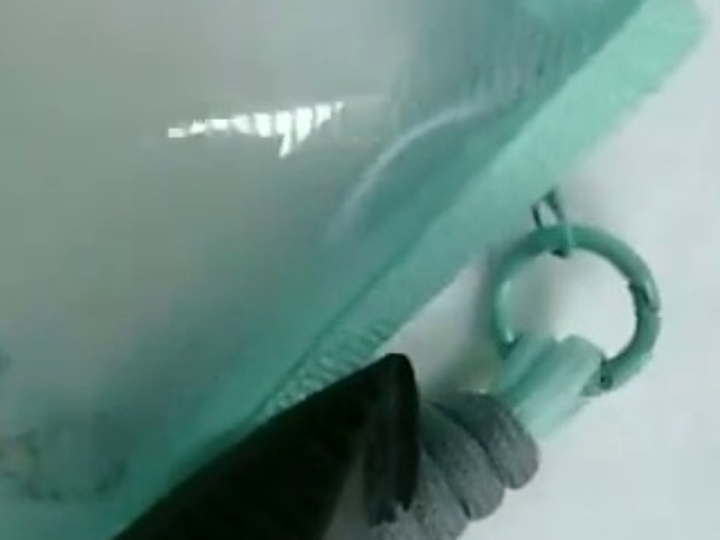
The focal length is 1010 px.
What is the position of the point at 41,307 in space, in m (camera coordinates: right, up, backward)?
(-0.037, -0.004, -0.125)

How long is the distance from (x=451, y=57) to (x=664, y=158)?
3.5 cm

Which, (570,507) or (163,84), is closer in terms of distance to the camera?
(163,84)

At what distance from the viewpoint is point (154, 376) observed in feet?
0.425

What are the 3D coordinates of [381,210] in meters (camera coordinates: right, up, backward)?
(0.003, 0.008, -0.131)

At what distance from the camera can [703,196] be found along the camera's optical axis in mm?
144

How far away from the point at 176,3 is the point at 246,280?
0.112 feet

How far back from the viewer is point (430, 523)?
5.18 inches

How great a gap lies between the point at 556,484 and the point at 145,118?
0.079 m

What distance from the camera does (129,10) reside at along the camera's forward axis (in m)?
0.119

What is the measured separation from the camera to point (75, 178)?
12.2 centimetres

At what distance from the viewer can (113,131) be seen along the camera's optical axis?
0.399ft

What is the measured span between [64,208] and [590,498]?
0.283 ft

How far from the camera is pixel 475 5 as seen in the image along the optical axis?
0.129m

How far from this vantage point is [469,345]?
14.1 cm

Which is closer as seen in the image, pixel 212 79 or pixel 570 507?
pixel 212 79

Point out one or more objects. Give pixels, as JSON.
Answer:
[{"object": "zip pull ring", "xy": [574, 307]}]
